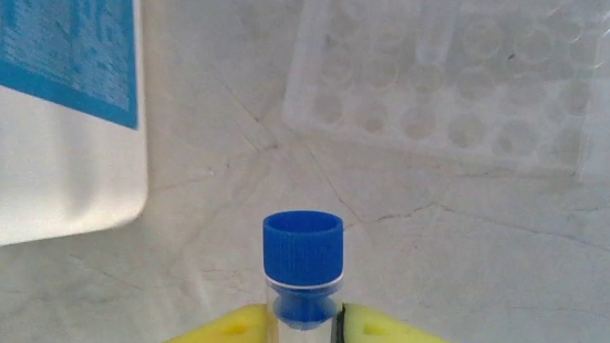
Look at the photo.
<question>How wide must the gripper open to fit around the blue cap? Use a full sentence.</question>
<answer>From the image, the width of the blue cap is estimated at 1.4 centimeters.</answer>
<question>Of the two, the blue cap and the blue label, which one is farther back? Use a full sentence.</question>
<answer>Seen from the camera, of the blue cap and the blue label the further one is the blue label.</answer>
